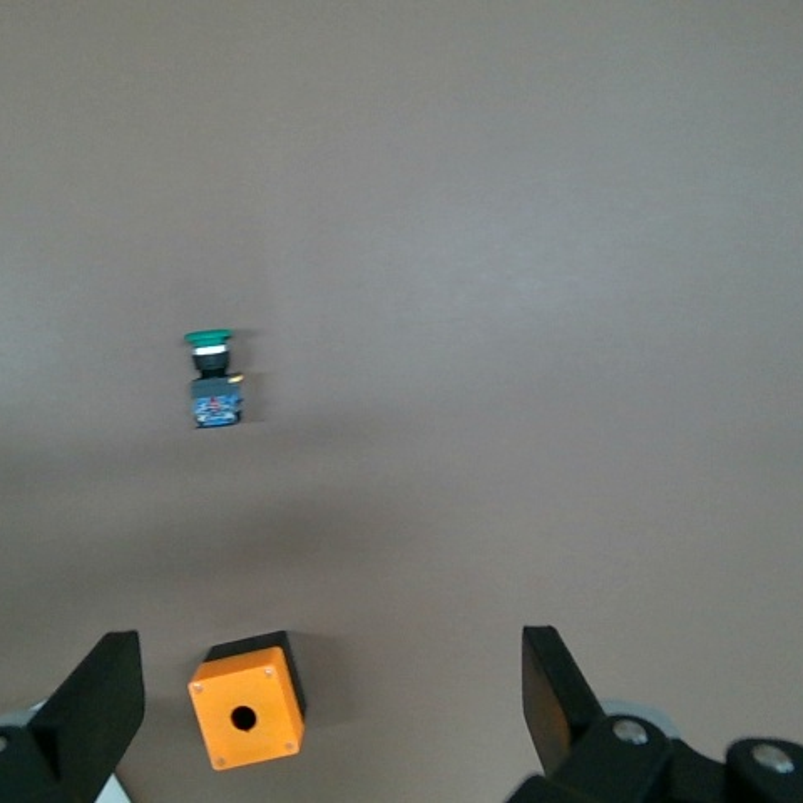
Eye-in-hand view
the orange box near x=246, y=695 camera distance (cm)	51
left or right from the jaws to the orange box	left
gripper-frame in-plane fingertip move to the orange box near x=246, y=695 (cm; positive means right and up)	(-9, -21)
